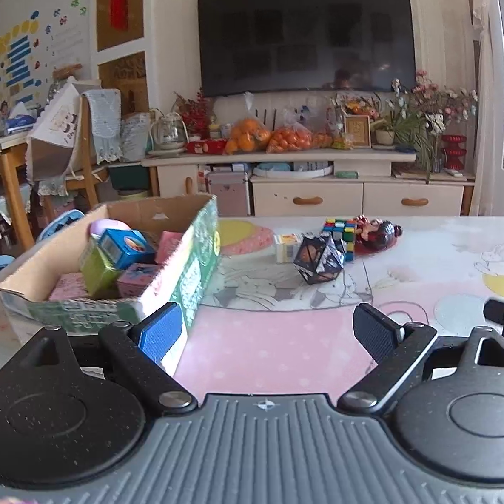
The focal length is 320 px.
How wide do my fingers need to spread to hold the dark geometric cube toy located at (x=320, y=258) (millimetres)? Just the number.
65
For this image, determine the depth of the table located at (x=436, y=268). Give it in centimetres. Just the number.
42.7
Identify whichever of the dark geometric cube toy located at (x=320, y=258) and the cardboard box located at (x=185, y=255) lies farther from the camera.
dark geometric cube toy
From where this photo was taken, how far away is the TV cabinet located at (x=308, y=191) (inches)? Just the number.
57.4
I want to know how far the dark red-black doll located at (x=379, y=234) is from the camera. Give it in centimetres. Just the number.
46.3
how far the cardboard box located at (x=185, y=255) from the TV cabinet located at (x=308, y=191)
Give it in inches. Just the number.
46.3
